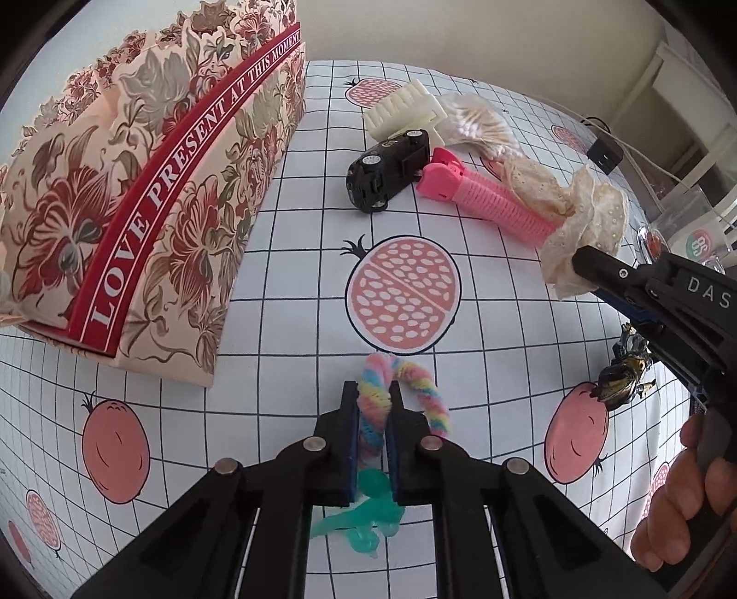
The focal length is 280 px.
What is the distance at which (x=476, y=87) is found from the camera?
23.3 centimetres

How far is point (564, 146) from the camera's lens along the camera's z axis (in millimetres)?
217

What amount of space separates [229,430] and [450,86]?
356mm

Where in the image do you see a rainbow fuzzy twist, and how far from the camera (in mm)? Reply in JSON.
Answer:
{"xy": [379, 396], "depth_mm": 110}

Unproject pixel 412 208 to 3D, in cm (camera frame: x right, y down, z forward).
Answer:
(2.7, -6.1, 15.7)

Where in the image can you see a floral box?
(138, 184)

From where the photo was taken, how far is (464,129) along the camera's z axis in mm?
167

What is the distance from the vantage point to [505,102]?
23.1 cm

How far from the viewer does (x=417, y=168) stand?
0.16 meters

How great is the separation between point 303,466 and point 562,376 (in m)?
0.14

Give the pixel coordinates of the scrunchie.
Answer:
(585, 221)

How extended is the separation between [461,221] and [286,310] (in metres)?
0.11

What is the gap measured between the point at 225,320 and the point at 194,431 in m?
0.06

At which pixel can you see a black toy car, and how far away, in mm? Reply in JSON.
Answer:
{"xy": [387, 171], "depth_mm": 139}

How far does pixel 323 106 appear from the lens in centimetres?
19.1

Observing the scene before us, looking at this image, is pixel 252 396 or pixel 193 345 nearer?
pixel 193 345

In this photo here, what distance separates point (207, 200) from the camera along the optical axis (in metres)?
0.09

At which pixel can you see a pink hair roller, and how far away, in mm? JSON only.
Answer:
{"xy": [484, 198], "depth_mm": 149}

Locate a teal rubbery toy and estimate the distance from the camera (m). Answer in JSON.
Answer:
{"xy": [369, 516], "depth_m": 0.091}

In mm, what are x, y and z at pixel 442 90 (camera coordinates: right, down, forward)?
(78, -230, 217)

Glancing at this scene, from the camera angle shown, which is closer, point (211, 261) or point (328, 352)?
point (211, 261)

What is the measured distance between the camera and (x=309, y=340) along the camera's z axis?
126 mm

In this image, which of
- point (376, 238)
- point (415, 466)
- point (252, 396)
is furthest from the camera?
point (376, 238)
